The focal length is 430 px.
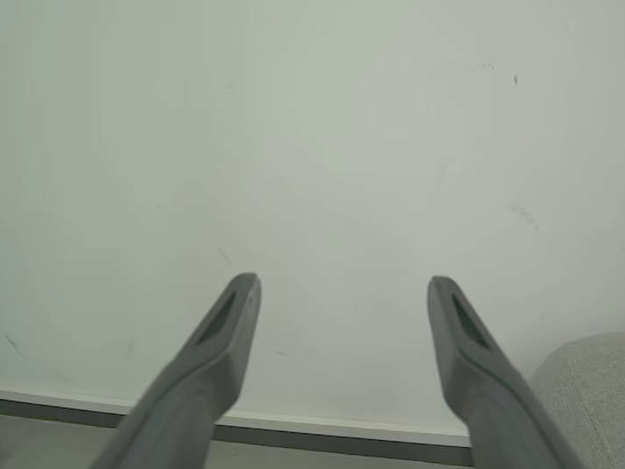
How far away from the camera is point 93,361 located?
81.0cm

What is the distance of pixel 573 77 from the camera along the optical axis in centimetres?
47.2

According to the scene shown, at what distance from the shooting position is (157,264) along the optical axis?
702 mm

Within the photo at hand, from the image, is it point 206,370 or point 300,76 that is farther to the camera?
point 300,76

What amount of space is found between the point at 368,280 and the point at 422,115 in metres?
0.241

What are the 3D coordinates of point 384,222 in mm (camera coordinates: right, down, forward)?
(97, -16, 585)

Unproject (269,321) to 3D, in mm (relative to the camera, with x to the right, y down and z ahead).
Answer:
(-71, 141, 685)

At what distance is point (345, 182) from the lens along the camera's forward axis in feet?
1.909

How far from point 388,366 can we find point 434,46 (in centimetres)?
45.9

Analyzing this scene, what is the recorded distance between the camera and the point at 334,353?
0.674 m

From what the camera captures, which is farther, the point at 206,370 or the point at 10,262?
the point at 10,262

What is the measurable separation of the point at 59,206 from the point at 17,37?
247 mm

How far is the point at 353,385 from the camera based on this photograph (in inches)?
26.89

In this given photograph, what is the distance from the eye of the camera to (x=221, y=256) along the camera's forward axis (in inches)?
26.29

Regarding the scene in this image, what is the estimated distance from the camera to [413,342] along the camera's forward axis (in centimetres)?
63.2

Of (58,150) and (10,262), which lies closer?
(58,150)

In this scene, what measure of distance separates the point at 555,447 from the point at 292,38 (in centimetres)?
56.1

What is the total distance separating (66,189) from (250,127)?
0.329 m

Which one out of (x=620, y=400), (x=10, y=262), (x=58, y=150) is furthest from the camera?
(x=10, y=262)

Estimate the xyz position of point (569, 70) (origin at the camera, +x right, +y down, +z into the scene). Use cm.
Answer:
(29.4, -19.0, 47.1)

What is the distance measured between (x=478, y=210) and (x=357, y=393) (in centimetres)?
35.9

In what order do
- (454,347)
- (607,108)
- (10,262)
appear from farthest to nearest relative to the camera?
(10,262)
(607,108)
(454,347)

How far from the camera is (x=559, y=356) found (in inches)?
17.08
